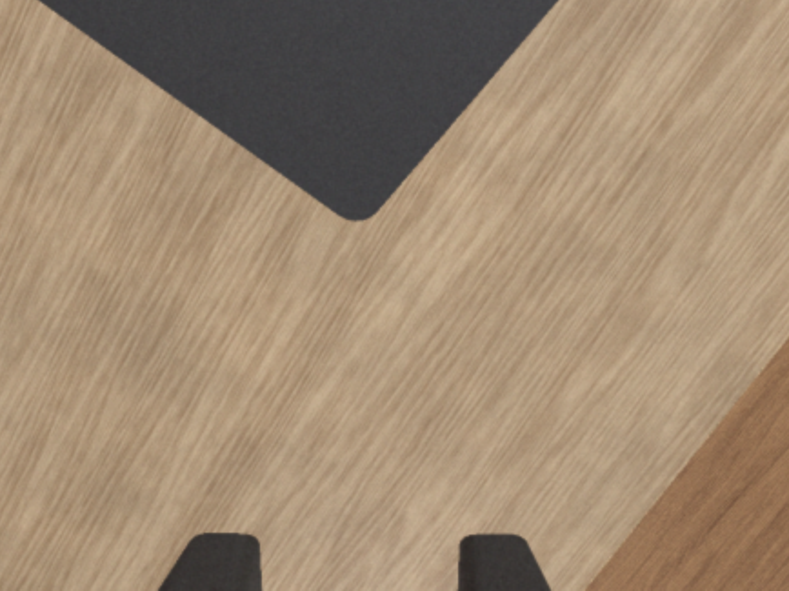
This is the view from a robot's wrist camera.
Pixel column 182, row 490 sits 33.0 cm from the gripper's fingertips.
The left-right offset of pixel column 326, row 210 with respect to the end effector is 2.7 cm to the left.
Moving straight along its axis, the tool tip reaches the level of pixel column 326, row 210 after 25.2 cm.
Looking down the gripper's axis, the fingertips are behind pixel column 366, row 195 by 25.1 cm.
